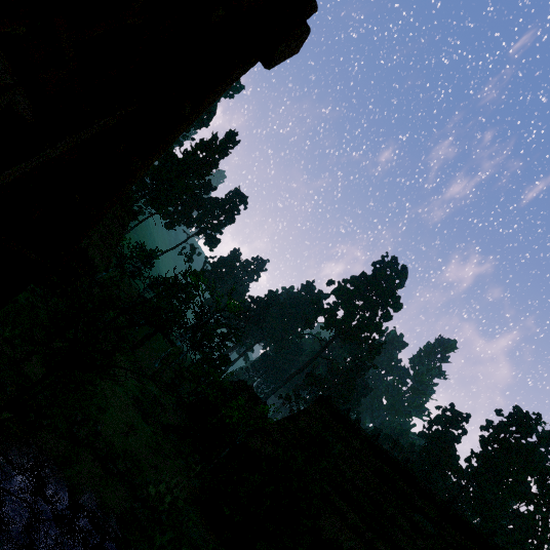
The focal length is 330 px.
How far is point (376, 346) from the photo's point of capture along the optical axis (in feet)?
226

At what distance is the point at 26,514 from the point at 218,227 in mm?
64276

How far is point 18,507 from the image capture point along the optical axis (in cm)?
758

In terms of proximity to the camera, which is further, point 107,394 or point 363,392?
point 363,392

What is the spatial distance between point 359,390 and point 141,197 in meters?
61.0

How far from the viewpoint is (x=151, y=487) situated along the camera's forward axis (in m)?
10.6

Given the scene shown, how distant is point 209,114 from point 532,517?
87013mm

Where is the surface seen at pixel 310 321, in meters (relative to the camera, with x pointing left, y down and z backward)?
(-7.67, 10.15, -71.10)

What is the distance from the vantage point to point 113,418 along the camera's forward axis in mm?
13747

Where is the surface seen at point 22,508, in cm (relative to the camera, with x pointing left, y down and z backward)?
(616, 569, -764)

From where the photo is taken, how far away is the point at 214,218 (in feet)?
231

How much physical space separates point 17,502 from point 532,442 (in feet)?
265

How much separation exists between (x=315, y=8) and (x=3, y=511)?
11.2 m

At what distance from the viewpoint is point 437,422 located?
6847 centimetres

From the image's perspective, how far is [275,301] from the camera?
76467 millimetres

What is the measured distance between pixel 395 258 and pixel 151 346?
189 ft

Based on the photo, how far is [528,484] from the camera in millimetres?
66158

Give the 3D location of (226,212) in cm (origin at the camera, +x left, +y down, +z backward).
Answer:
(1051, -1335, -7097)

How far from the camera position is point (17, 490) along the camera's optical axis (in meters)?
7.80
